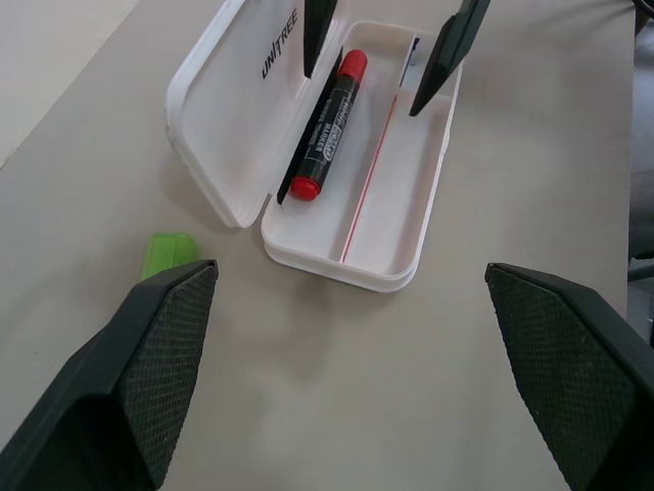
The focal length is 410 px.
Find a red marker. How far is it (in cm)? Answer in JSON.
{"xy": [308, 183], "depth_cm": 23.1}
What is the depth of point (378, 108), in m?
0.265
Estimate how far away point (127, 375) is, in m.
0.058
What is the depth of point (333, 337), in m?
0.210
